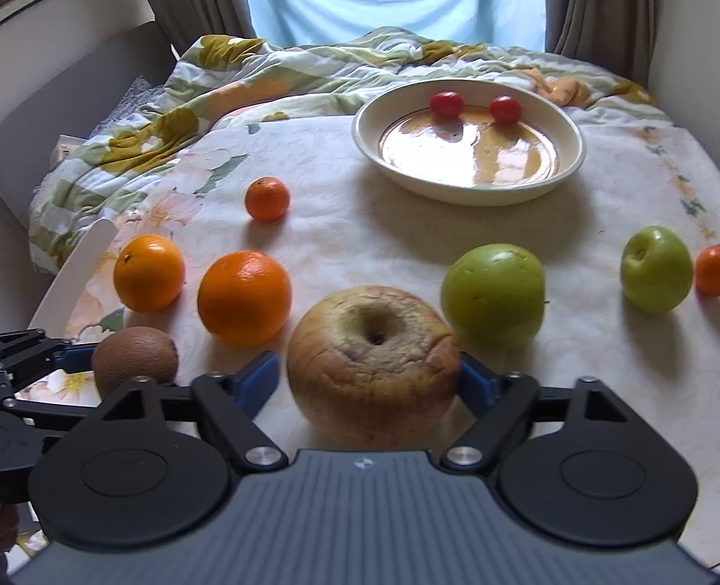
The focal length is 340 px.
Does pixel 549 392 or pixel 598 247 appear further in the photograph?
pixel 598 247

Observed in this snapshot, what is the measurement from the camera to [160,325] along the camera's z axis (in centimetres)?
21.7

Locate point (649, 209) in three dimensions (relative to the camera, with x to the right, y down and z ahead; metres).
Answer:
(0.245, -0.066, 0.205)

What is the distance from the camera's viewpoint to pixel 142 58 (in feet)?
3.30

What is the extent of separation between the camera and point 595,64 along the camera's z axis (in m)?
0.88

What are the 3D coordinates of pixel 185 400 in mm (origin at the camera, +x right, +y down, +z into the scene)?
(-48, 30, 81)

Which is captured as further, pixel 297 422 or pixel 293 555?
pixel 297 422

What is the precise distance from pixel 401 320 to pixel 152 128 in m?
1.05

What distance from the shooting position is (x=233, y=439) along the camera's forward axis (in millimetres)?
64

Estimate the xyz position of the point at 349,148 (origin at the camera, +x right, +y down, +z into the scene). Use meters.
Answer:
(-0.010, -0.135, 0.302)

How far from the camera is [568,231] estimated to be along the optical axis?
0.21 meters

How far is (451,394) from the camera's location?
0.11m

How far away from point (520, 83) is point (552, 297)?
0.70m

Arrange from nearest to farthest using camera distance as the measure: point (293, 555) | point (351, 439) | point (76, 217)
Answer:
point (293, 555) < point (351, 439) < point (76, 217)

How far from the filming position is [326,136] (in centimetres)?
32.3

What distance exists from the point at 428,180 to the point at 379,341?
0.422 feet

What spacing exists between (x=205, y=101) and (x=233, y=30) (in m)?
0.70

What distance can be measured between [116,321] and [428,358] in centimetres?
25.0

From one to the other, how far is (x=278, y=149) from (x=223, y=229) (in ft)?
0.38

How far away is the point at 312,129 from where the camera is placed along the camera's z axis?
337mm

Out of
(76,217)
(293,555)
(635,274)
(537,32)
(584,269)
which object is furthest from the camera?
(537,32)

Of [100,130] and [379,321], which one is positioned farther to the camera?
[100,130]

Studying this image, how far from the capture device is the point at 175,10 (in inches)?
38.36
